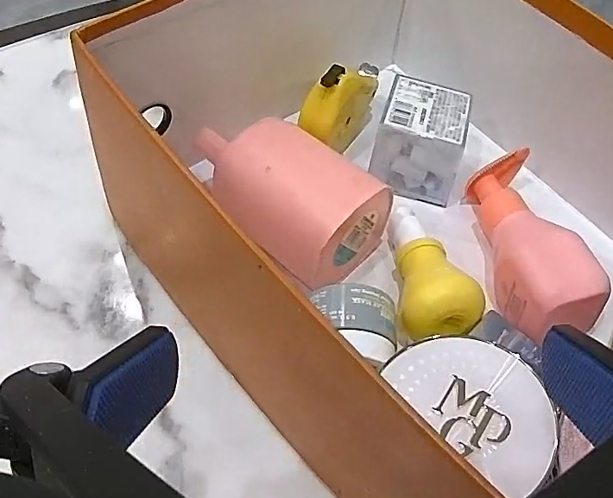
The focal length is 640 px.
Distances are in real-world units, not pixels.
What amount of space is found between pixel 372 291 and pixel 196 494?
0.368 feet

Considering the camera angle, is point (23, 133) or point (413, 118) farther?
point (23, 133)

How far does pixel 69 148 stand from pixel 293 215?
15.9cm

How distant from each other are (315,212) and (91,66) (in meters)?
0.110

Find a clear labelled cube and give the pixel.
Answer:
(426, 139)

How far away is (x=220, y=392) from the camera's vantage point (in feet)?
0.909

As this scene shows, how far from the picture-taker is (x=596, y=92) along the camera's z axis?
29.7cm

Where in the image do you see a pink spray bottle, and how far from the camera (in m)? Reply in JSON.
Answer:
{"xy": [538, 253], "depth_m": 0.282}

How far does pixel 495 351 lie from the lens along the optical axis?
0.239 meters

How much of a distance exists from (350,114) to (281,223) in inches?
3.53

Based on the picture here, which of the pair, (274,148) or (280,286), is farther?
(274,148)

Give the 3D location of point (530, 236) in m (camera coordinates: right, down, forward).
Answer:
(0.104, -0.004, 0.290)

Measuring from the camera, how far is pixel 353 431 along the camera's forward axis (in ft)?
0.632

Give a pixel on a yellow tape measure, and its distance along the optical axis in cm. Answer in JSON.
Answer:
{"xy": [339, 104], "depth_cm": 31.9}

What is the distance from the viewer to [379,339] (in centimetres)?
25.5

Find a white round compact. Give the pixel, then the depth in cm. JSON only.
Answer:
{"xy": [473, 425], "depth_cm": 22.3}

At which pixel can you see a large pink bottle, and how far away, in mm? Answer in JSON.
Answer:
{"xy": [296, 199], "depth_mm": 277}

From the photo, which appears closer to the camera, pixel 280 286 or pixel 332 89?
pixel 280 286

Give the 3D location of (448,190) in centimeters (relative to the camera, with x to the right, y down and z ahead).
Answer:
(7.4, -3.0, 33.4)

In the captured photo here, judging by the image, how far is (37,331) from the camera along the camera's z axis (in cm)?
28.7

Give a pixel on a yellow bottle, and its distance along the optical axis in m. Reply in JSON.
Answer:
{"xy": [434, 287], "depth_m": 0.280}

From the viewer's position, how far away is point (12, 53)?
0.402 meters

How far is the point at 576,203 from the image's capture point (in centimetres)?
34.7
